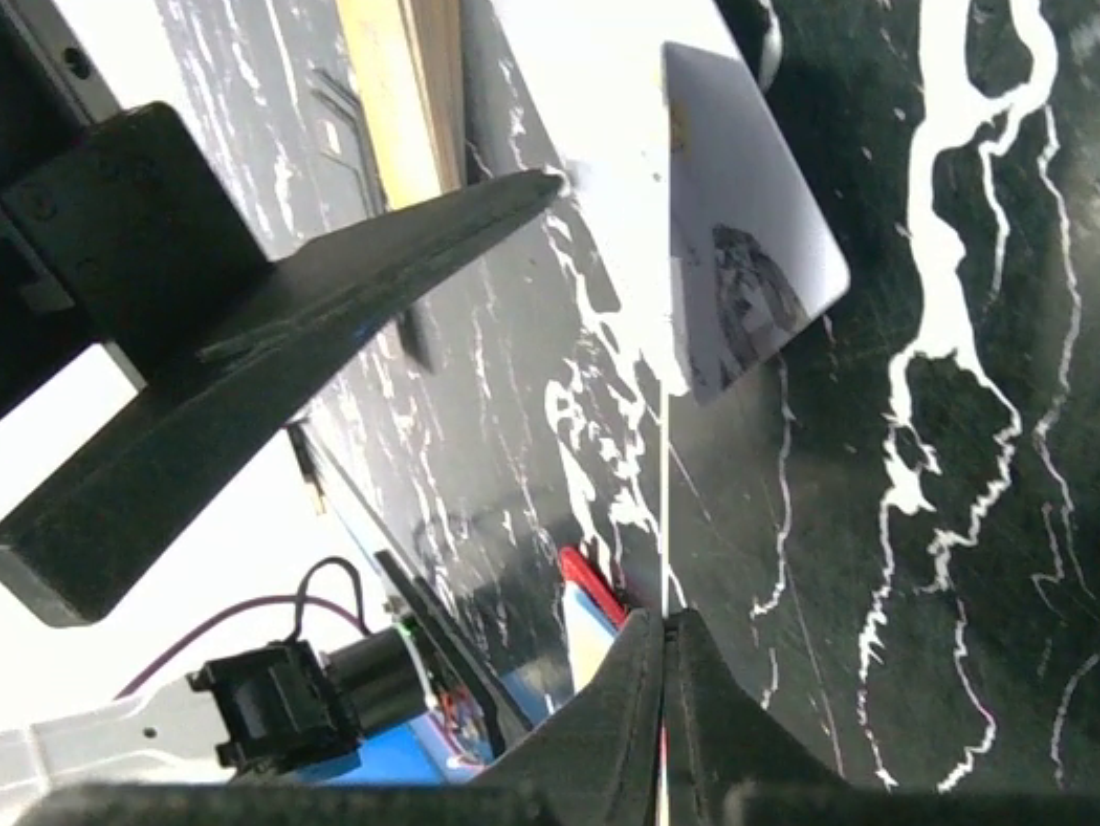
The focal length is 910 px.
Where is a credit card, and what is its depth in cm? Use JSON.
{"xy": [749, 233], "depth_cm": 14.1}
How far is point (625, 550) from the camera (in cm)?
25.5
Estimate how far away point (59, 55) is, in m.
0.18
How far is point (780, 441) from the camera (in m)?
0.17
